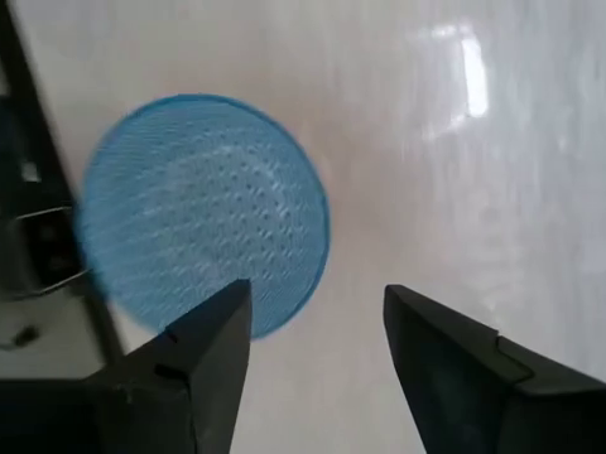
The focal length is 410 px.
Between the surface at <124, 68> and the surface at <404, 198>, how far is it? Use cm. -> 19.2 centimeters
Between the surface at <518, 213> and the surface at <480, 314>, how far is it? Use cm. -> 6.5 centimeters
Between the surface at <375, 307> and the surface at <586, 133>, how far is it? Use cm. -> 15.5 centimeters
If I'm looking through this camera, how far away is the surface at <586, 133>? Use cm. -> 23.4 centimeters
